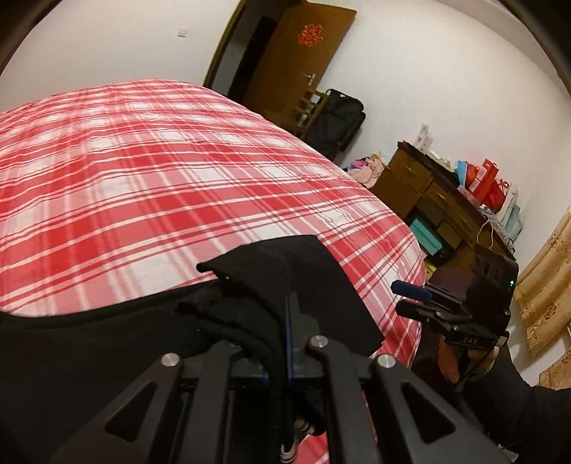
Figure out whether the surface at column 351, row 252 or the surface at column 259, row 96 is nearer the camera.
The surface at column 351, row 252.

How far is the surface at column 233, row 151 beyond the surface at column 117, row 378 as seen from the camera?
32.1 centimeters.

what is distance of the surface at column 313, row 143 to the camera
183.5 centimeters.

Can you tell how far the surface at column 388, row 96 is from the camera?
136.1 centimeters.

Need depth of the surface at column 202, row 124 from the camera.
47.9 centimeters.

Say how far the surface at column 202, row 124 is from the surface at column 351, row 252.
47.2 centimeters.

